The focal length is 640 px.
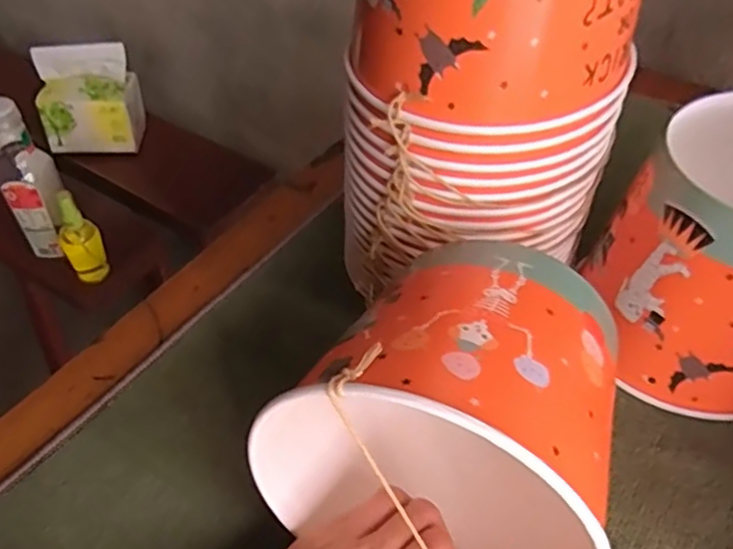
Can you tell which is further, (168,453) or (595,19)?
(168,453)

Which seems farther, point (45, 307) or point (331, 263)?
point (45, 307)

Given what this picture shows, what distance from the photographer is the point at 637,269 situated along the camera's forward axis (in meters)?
0.403

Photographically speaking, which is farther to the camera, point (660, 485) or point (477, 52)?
point (660, 485)

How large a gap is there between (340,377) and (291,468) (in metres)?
0.105

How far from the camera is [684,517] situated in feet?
1.204

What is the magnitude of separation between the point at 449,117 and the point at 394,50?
0.044 meters

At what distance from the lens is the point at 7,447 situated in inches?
15.33

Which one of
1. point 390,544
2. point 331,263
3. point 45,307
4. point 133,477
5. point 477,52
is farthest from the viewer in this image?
point 45,307

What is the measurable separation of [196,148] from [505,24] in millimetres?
729

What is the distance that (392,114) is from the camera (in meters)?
0.356

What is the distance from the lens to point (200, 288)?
0.504 m

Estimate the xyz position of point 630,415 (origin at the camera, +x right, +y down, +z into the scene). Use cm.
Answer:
(16.6, 9.2, 41.4)

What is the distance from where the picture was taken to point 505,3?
1.038ft

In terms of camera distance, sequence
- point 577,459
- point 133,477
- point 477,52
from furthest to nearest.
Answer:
point 133,477 → point 477,52 → point 577,459

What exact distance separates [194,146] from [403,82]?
69.5 cm

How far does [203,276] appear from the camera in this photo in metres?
0.511

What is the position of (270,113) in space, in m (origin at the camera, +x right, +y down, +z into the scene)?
(-0.177, -0.281, 1.181)

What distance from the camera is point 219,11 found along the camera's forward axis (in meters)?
1.034

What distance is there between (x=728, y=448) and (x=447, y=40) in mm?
296

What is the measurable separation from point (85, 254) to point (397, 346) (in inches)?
24.36

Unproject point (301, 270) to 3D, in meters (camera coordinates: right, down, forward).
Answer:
(-0.052, -0.001, 0.496)

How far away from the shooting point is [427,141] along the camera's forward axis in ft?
1.198
